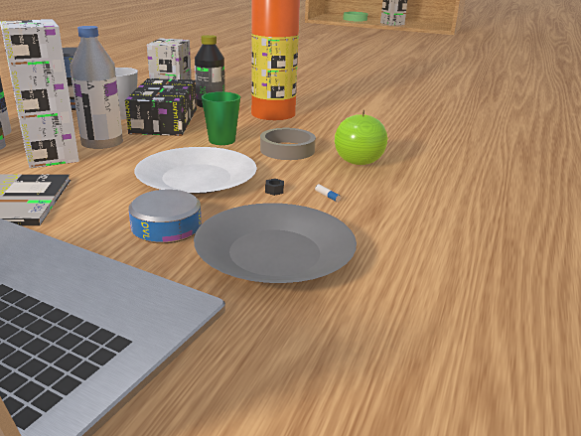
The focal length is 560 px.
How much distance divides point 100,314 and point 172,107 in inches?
21.13

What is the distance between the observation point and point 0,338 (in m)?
0.471

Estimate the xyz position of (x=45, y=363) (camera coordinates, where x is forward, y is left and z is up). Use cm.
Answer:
(44.4, 19.8, -11.8)

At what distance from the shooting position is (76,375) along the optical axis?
1.423ft

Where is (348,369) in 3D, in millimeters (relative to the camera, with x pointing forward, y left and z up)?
(472, -48, -128)

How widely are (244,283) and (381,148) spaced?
378mm

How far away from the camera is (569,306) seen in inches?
22.33

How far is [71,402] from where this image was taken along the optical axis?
41.0 cm

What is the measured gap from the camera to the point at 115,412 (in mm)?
415

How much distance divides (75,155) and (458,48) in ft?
4.557

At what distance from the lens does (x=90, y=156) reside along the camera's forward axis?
88.6cm

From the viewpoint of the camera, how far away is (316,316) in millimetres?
536

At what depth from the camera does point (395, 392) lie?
0.450 m
